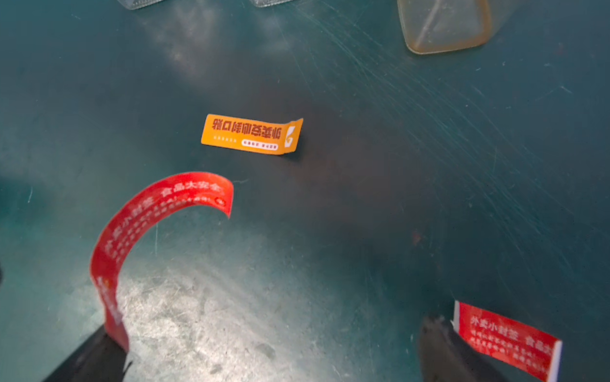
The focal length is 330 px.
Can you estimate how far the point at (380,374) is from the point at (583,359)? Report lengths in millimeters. 103 mm
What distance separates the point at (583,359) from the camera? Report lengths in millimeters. 200 mm
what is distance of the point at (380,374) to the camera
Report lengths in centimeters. 20.3 cm
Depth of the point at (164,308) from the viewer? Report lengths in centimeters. 21.4 cm
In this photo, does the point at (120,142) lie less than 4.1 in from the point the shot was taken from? No
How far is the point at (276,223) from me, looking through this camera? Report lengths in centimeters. 21.6 cm
